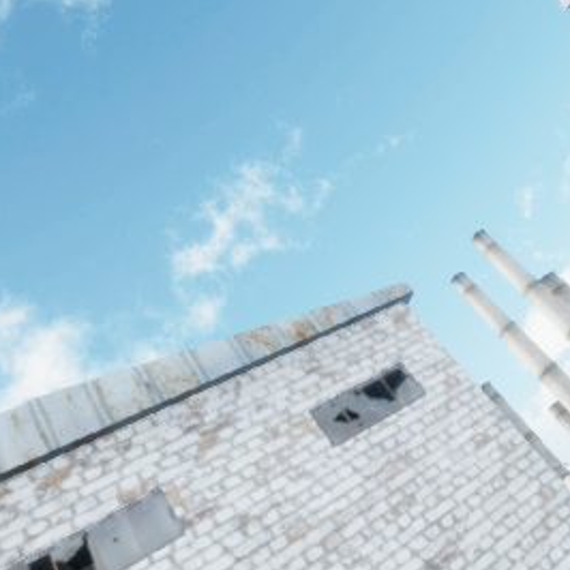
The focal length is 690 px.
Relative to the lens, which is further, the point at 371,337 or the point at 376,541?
the point at 371,337

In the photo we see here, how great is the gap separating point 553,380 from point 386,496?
62689 millimetres

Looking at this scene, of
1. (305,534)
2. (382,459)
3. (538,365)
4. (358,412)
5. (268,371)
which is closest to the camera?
(305,534)

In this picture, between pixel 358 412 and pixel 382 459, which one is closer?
pixel 382 459

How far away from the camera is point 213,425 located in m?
15.8

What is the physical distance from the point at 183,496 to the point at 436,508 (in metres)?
5.27

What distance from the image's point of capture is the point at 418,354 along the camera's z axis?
18015 millimetres

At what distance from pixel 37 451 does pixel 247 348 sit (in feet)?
15.7

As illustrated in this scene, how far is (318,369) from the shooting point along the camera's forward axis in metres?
17.2

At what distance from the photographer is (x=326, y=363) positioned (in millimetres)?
17359

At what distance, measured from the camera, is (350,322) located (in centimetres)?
1818

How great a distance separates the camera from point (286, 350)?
678 inches

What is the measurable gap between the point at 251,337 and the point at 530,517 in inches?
293

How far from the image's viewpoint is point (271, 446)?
1570 centimetres

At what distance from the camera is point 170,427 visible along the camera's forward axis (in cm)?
1564

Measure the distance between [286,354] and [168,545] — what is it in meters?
4.97

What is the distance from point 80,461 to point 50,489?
701mm

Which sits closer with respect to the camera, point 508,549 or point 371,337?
point 508,549

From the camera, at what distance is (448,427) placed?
16.7 m

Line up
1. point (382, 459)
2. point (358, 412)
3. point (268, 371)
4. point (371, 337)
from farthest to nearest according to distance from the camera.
1. point (358, 412)
2. point (371, 337)
3. point (268, 371)
4. point (382, 459)

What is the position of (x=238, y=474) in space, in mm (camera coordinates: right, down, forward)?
(-805, 3744, 15189)

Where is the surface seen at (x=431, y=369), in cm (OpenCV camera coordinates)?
(385, 206, 1775)

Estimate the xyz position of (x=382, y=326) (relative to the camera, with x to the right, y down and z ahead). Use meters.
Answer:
(2.69, 1.01, 18.42)
